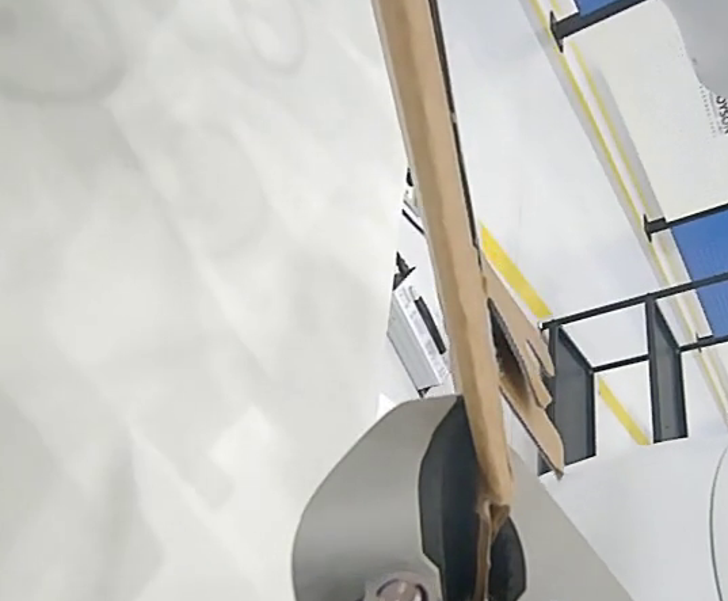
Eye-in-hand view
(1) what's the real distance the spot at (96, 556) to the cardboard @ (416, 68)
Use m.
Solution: ~0.202 meters
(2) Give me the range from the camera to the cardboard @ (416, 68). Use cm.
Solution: ~10.1 centimeters
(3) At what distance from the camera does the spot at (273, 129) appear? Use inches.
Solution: ~15.4 inches
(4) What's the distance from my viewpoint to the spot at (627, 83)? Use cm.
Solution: ~349.8 centimeters
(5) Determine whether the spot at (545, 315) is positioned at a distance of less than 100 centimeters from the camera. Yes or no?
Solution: No
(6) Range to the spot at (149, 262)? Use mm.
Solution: ~293 millimeters
